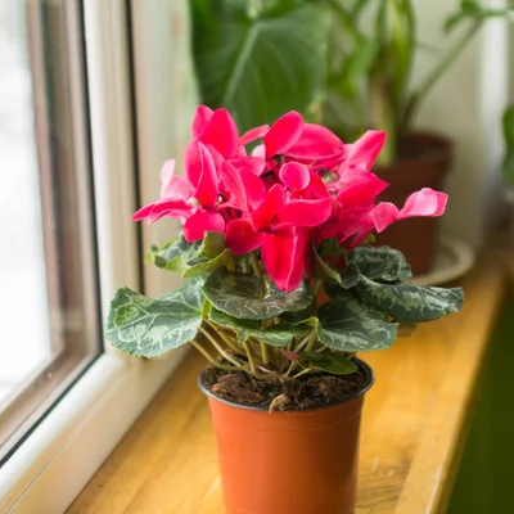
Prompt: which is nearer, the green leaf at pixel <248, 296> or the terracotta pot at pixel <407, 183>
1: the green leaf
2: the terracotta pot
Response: 1

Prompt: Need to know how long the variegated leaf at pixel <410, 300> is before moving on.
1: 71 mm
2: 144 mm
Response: 1

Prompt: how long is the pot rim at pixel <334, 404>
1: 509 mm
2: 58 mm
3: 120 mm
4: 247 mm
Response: 3

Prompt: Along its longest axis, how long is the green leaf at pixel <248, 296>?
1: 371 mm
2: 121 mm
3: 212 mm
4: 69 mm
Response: 4

